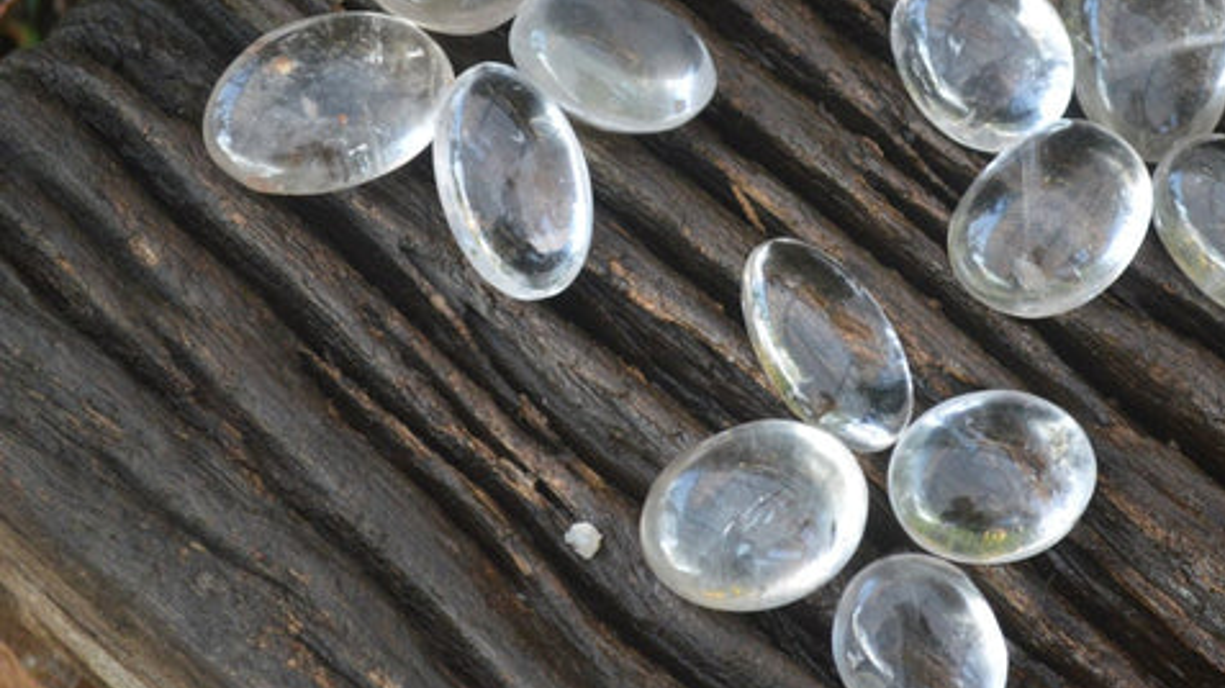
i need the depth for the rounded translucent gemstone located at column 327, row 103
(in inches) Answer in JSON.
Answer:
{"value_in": 11.4}
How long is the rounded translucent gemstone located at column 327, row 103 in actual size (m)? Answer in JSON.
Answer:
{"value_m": 0.034}
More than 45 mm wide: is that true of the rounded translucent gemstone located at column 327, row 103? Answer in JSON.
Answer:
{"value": false}
